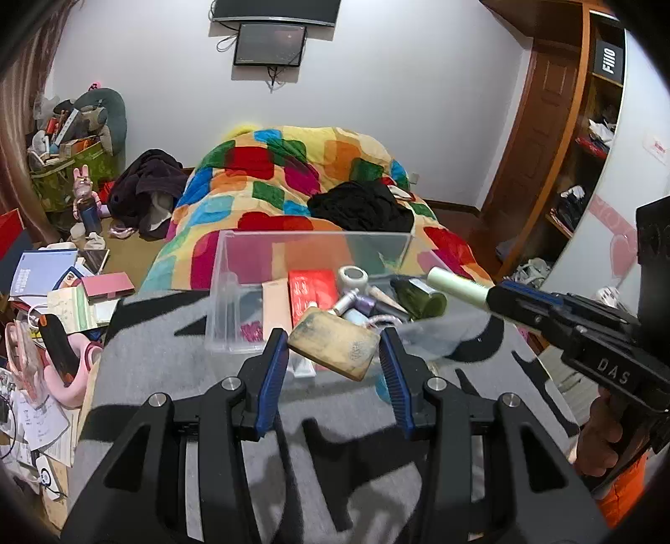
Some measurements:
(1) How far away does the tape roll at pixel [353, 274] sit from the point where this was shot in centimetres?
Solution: 33.2
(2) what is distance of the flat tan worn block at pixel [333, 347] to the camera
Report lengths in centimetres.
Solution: 11.2
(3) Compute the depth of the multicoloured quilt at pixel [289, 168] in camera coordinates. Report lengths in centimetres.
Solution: 77.3
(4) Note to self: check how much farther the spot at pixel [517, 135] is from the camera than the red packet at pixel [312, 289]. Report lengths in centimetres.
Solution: 133.3
